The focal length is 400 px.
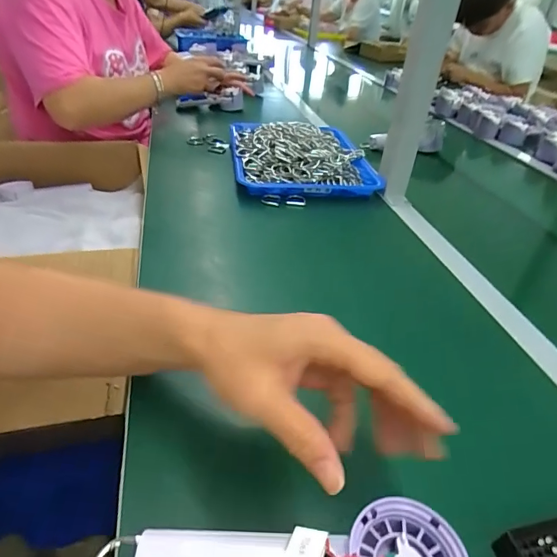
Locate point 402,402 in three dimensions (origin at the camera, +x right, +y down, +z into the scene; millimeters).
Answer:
(74, 73, 240)

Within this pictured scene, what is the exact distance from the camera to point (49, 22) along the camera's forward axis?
74.2 cm

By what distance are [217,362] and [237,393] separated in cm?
2.4

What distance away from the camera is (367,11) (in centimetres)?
235.2

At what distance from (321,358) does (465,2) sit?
1.749 metres

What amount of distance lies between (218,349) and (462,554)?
0.172 m

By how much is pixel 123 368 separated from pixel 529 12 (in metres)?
1.742

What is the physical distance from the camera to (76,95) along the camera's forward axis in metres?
0.780

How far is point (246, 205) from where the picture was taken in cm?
68.5

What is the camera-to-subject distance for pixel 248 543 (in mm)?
226

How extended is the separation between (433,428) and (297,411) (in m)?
0.082

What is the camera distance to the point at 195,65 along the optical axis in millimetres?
977

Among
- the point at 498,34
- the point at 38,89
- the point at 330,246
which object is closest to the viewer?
the point at 330,246

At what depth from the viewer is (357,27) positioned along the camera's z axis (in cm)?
251.3

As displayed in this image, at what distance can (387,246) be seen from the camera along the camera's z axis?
0.686 m

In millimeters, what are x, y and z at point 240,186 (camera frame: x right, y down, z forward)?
(-62, -151, 665)

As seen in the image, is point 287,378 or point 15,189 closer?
point 287,378

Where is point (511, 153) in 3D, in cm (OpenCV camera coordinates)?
(60.1, -32.1, 103.9)

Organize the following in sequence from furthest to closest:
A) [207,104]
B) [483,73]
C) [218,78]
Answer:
[483,73]
[207,104]
[218,78]

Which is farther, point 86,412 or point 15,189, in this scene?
point 15,189

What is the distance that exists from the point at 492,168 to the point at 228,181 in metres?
0.777

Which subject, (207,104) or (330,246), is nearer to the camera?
(330,246)

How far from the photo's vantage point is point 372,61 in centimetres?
213.2
